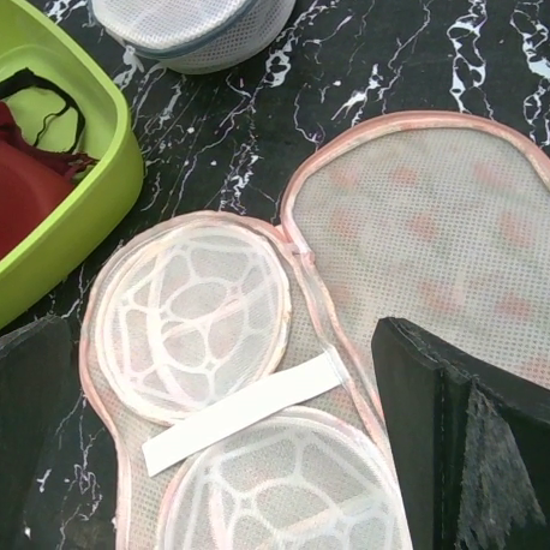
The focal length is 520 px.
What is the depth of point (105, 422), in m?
0.357
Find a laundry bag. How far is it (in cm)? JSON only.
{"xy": [192, 21], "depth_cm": 40.0}
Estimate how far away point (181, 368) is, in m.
0.366
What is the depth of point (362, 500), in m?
0.295
